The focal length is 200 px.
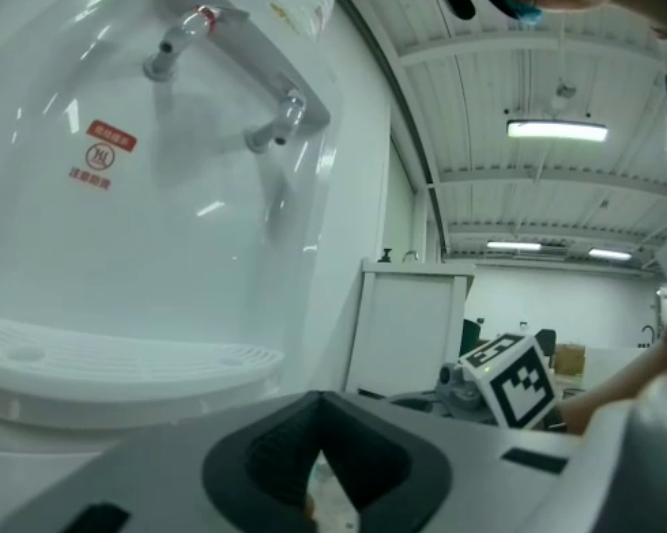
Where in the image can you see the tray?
[94,354]

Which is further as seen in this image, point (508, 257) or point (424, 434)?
point (508, 257)

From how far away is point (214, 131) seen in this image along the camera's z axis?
150 millimetres

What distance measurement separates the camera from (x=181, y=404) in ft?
0.274

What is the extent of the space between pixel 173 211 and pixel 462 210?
4563mm

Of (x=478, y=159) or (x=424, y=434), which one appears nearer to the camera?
(x=424, y=434)

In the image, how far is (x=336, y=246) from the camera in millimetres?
828

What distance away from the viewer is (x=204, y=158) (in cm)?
14.5

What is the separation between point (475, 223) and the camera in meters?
3.980

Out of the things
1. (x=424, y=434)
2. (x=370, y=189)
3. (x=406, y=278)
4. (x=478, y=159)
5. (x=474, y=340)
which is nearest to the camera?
(x=424, y=434)

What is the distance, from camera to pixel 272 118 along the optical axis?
202 millimetres

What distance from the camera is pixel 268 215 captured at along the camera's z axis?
0.205 meters

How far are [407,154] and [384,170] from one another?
55.67 inches

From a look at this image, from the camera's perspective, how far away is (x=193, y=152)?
136 mm

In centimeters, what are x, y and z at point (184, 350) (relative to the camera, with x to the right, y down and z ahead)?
(-10.5, 5.7, 11.6)

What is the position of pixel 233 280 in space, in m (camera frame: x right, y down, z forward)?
(-0.088, 0.011, 0.168)

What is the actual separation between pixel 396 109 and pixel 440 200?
1.909 m

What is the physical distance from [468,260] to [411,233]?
314.2 cm
